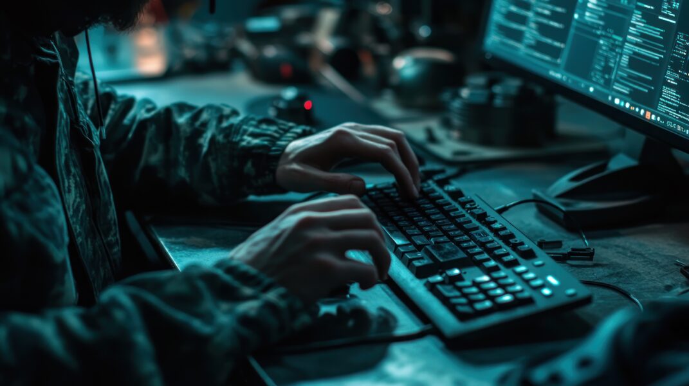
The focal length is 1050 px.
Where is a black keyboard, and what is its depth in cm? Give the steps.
Pixel: (466, 261)
Edges: (363, 199), (580, 305)
Size in the image = sqrt((580 - 363)**2 + (305 - 199)**2) = 242 px
Physical size ~ 22.9 cm
Depth = focal length * physical size / size in the image = 1050 * 22.9 / 242 = 99.4 cm
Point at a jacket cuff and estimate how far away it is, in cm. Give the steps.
Pixel: (269, 294)
Edges: (223, 260), (308, 325)
Size in the image = sqrt((308 - 223)**2 + (325 - 260)**2) = 107 px
Physical size ~ 9.4 cm
Depth = focal length * physical size / size in the image = 1050 * 9.4 / 107 = 92.2 cm
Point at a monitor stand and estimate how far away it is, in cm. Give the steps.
Pixel: (617, 186)
Edges: (543, 213), (679, 165)
Size in the image = sqrt((679 - 543)**2 + (213 - 165)**2) = 144 px
Physical size ~ 17.0 cm
Depth = focal length * physical size / size in the image = 1050 * 17.0 / 144 = 124.0 cm
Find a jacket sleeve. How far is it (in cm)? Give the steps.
Pixel: (187, 148)
Edges: (92, 119), (276, 163)
Size in the image = sqrt((276 - 92)**2 + (163 - 119)**2) = 189 px
Physical size ~ 23.0 cm
Depth = focal length * physical size / size in the image = 1050 * 23.0 / 189 = 127.8 cm
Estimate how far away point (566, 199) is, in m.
1.230
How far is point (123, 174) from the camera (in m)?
1.283
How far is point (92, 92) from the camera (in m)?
1.312
